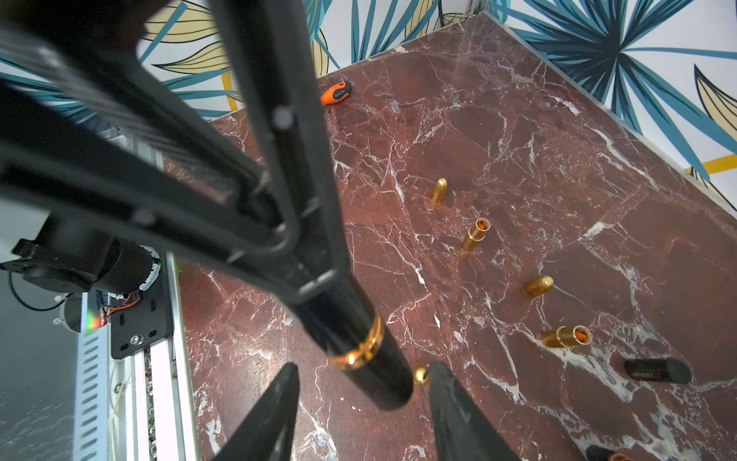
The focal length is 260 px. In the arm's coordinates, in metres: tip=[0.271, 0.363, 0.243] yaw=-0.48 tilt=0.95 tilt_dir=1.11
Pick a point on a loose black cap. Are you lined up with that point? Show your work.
Loose black cap: pixel (655, 371)
Where the gripper would land if lowered vertically: (363, 375)
Gap right in the image ≈ 0.279 m
Gap up in the image ≈ 0.004 m
Image right, in the arm's axes = (cos(yaw), sin(yaw)) = (cos(-0.48), sin(-0.48)) = (0.887, -0.462)
Image up, in the arm's axes = (-sin(yaw), cos(yaw)) = (0.462, 0.887)
Move = gap right × image right + gap up × image up = 0.279 × (0.887, -0.462) + 0.004 × (0.462, 0.887) = (0.249, -0.125) m
Goal = tip + move = (0.271, 0.363) + (0.249, -0.125) = (0.520, 0.238) m
Length of the move = √(0.249² + (-0.125)²) = 0.279 m
Lined up (within 0.02 m)? 0.279 ≥ 0.02, so no
